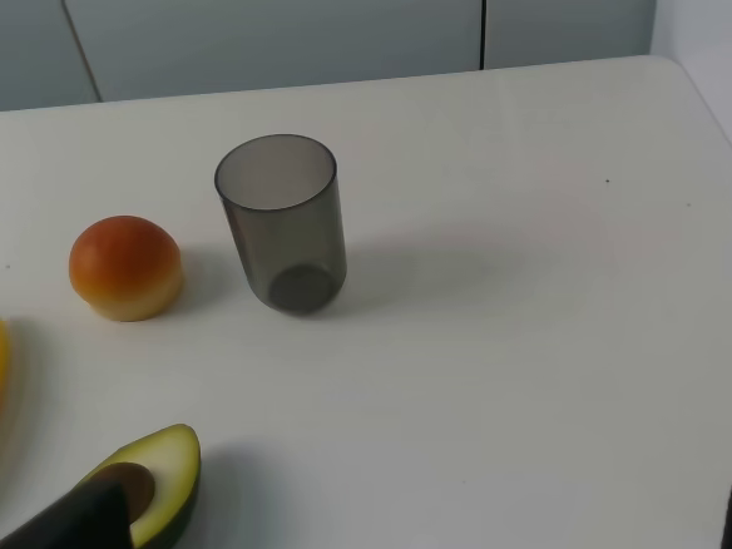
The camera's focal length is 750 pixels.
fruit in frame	Y.
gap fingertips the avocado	0.284 metres.
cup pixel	281,223
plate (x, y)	Plate not found.
